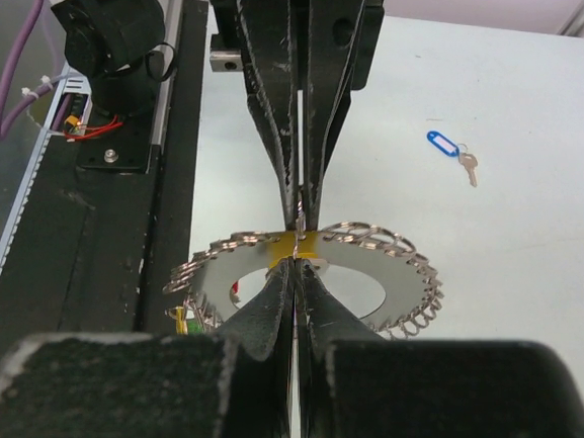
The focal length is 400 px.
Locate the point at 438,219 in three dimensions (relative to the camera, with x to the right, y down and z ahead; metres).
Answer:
(0.168, 0.000, 0.449)

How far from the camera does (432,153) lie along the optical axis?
505 mm

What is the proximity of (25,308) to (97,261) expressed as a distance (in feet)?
0.217

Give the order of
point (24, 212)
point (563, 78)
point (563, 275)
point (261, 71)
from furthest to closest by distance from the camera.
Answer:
1. point (563, 78)
2. point (563, 275)
3. point (24, 212)
4. point (261, 71)

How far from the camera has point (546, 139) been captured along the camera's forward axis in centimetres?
55.1

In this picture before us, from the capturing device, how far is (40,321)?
33.0cm

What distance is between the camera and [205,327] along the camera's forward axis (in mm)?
238

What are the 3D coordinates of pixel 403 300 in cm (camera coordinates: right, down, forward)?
(6.0, 4.5, 21.3)

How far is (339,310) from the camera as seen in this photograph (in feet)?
0.305

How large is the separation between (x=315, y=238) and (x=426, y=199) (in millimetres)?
326

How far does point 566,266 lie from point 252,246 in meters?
0.420

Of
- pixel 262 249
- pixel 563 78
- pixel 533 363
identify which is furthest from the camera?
pixel 563 78

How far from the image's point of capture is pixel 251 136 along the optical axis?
476mm

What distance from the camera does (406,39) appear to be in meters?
0.631

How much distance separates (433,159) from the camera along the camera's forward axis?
0.499 meters

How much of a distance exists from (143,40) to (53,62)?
0.201 metres

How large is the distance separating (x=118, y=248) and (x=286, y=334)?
13.06 inches

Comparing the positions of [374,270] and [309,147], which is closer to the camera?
[309,147]

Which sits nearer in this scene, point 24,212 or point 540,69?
point 24,212

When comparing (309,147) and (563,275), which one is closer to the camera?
(309,147)

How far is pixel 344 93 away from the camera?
0.169 m

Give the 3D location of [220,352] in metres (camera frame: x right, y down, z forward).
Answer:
(-0.006, 0.012, 0.035)

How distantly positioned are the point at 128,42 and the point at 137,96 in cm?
7.6
